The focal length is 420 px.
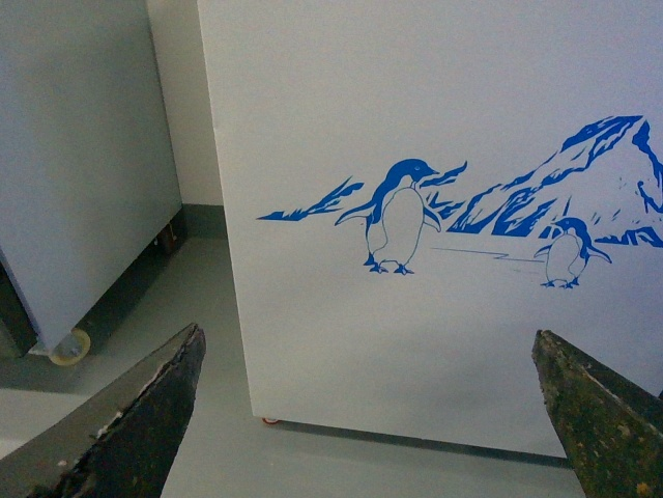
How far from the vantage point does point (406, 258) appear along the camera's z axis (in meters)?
0.425

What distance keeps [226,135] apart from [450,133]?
0.204 meters

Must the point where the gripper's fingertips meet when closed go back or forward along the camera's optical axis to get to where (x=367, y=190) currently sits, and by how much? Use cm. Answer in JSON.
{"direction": "forward", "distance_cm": 29.2}

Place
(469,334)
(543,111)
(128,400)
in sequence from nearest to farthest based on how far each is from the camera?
(128,400) → (543,111) → (469,334)

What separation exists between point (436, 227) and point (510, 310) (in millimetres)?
129

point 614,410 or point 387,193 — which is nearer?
point 614,410

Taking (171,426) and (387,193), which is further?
(387,193)

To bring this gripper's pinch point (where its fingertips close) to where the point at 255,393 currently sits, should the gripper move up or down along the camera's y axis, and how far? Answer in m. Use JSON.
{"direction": "down", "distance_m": 0.179}

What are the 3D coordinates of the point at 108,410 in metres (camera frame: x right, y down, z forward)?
(-0.037, 0.026, 0.068)

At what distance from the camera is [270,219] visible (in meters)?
0.427

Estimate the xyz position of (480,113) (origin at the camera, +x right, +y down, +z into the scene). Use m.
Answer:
(0.125, -0.118, 0.345)

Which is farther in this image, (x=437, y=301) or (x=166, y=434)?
(x=437, y=301)

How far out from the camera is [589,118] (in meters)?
0.336

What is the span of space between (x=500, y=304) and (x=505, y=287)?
0.84 inches

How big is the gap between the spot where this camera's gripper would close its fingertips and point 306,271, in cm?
35.2

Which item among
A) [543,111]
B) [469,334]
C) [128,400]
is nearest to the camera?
[128,400]

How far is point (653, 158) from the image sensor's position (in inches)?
13.53

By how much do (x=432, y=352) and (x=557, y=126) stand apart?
27.3 centimetres

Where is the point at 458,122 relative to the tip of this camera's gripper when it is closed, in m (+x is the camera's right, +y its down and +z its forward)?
(0.100, -0.134, 0.250)

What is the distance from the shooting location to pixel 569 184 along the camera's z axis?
0.364 metres

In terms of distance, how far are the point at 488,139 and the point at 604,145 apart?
95 millimetres

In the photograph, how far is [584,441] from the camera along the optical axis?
8.1 centimetres

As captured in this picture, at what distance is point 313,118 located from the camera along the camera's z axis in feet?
1.207

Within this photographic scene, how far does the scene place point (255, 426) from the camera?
649 millimetres

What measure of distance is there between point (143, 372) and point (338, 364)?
1.520 feet

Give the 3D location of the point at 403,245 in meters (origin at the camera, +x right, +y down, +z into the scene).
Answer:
(0.073, -0.009, 0.418)

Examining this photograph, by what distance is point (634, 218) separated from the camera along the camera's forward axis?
0.371 meters
